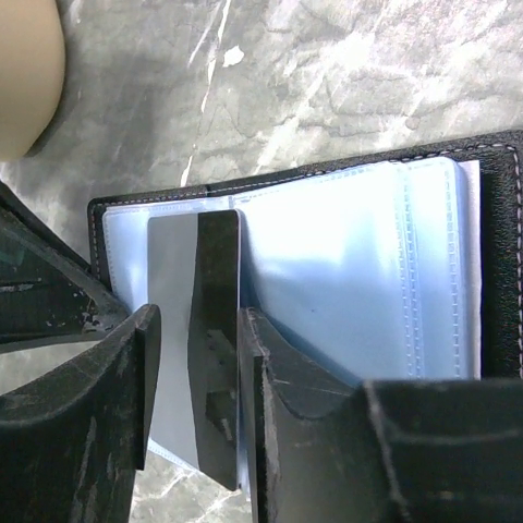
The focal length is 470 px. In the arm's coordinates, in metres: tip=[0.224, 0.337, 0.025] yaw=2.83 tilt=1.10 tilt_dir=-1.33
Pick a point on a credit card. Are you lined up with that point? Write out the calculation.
Credit card: pixel (216, 305)
Where the gripper would land, going straight down: (206, 317)
Error right in the image ≈ 0.004 m
Error up in the image ≈ 0.004 m
Image right, in the arm's axes = (cos(yaw), sin(yaw)) = (cos(2.83), sin(2.83)) = (-0.952, 0.307)
Image up, in the arm's axes = (-sin(yaw), cos(yaw)) = (-0.307, -0.952)
Move = error right * image right + error up * image up = 0.004 * (-0.952, 0.307) + 0.004 * (-0.307, -0.952) = (-0.005, -0.003) m
Target = tip + move = (0.224, 0.337) + (-0.005, -0.003) = (0.219, 0.334) m
Length of the move = sqrt((-0.005)^2 + (-0.003)^2) = 0.006 m
Lined up (within 0.02 m)? 0.006 < 0.02, so yes
